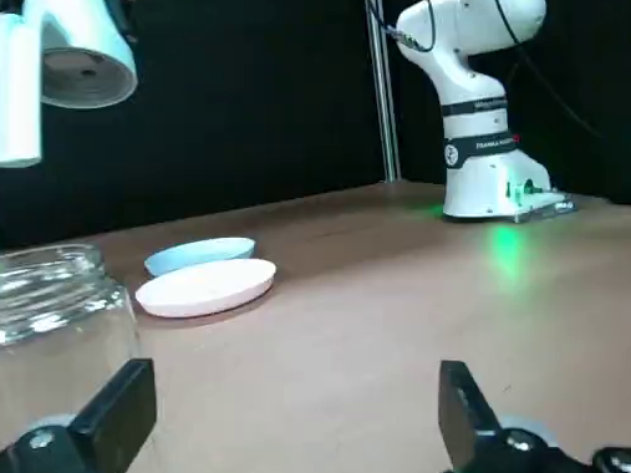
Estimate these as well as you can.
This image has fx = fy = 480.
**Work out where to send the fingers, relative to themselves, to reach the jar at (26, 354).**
The fingertips need to go 3.6 in to the left, 0.1 in up and 0.1 in forward.

